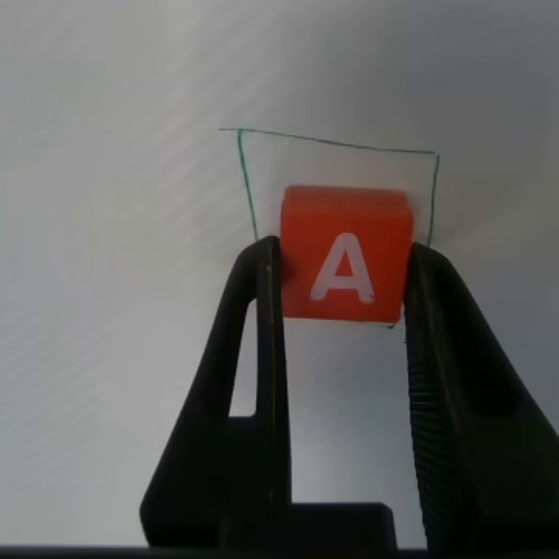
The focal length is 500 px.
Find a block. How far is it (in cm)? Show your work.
Location: (345, 235)
Endpoints: (341, 318), (349, 188)
Size in the image = sqrt((349 - 341)^2 + (318 - 188)^2) = 130 px
Actual size: about 3.1 cm
Distance from the camera = focal length * actual size / size in the image = 500 * 3.1 / 130 = 11.9 cm
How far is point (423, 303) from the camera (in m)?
0.100
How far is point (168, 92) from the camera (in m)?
0.116
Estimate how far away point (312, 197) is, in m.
0.118
